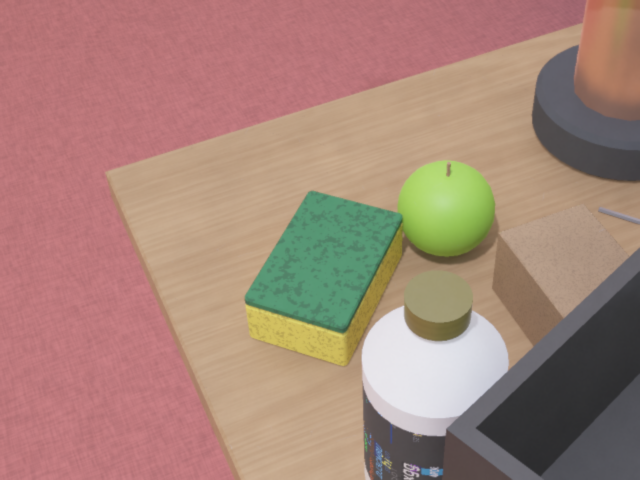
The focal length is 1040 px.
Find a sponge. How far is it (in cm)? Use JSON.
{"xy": [325, 277], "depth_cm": 60.5}
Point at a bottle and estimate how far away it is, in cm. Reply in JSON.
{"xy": [424, 376], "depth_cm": 45.8}
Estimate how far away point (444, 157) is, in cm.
72.8
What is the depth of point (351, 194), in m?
0.706
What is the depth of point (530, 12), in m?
2.150
